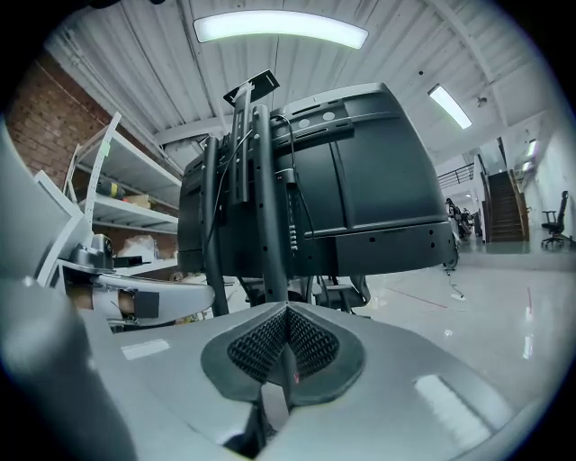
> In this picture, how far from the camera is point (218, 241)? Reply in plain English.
Looks like 14.6 inches.
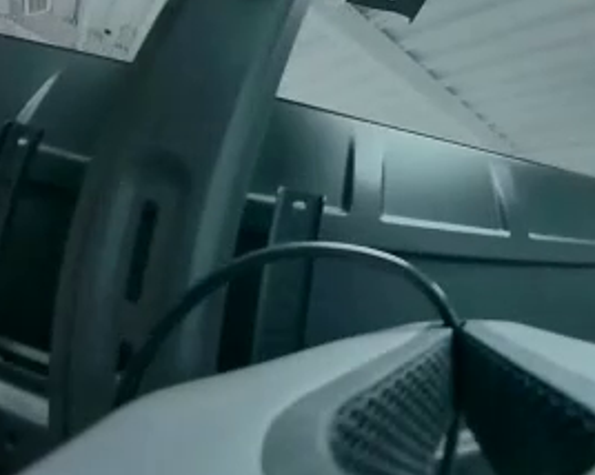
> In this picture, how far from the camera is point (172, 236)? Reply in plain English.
Looks like 6.3 inches.
